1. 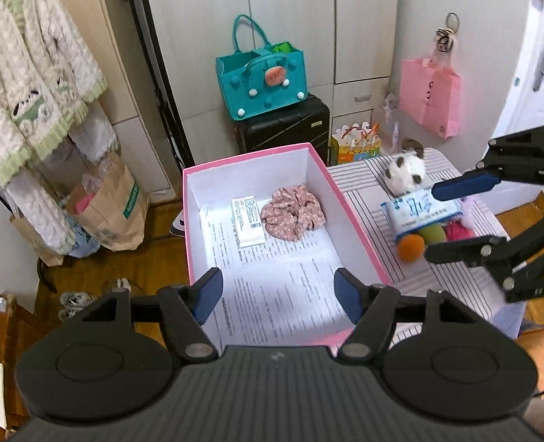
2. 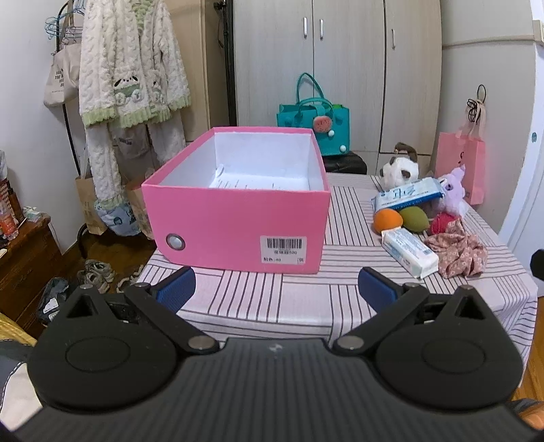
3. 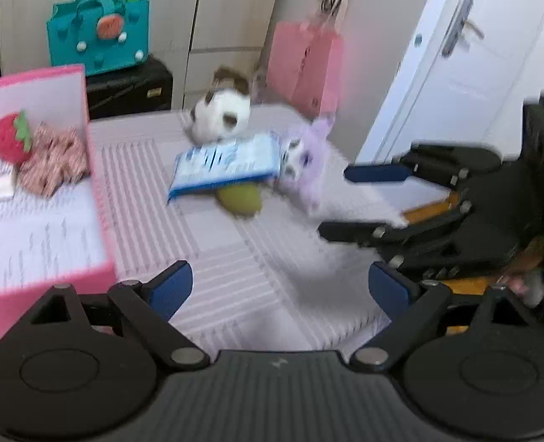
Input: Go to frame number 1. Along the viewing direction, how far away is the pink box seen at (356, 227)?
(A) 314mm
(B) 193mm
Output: (A)
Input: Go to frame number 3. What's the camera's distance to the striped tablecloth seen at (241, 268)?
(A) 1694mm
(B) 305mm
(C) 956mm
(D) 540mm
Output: (B)
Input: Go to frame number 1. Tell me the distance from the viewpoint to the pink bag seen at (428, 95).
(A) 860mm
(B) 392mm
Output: (A)
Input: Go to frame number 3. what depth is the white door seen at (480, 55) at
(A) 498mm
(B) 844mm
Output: (B)
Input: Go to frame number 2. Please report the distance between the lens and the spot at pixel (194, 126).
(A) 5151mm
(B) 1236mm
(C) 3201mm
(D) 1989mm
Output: (B)
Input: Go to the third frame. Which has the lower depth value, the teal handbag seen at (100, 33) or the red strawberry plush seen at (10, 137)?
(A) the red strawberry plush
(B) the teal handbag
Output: (A)
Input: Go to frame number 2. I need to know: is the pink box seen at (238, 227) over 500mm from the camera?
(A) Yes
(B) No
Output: (B)
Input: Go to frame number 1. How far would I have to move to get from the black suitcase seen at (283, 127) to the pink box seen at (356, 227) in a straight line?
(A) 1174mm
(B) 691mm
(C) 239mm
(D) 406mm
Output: (B)
